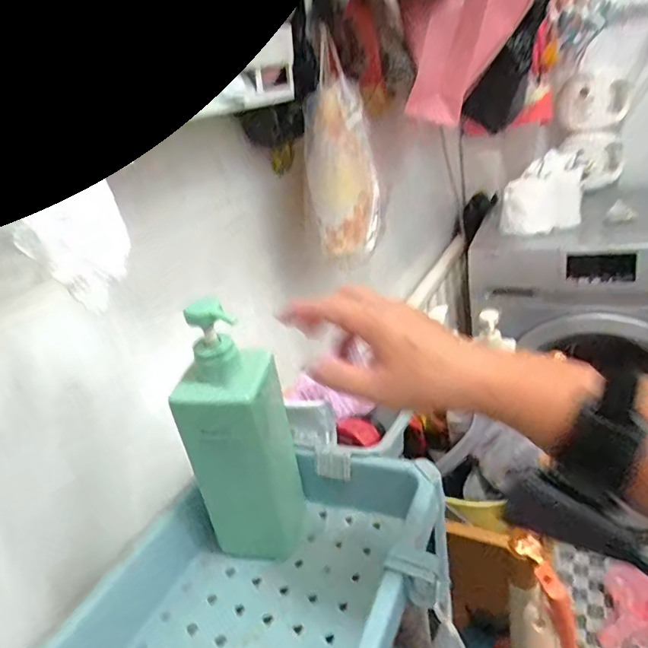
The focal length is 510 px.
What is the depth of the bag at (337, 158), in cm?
68.3
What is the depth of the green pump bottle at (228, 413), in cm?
45.3
